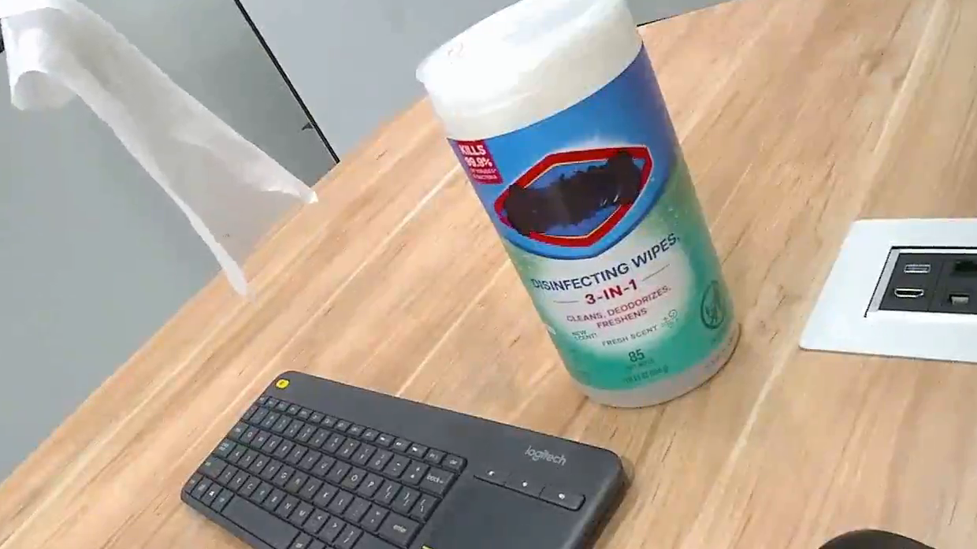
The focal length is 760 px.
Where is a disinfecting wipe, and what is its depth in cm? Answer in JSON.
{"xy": [551, 107], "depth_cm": 33.6}
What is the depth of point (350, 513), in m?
0.472
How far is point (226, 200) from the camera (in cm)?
34.7
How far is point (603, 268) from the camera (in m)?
0.383
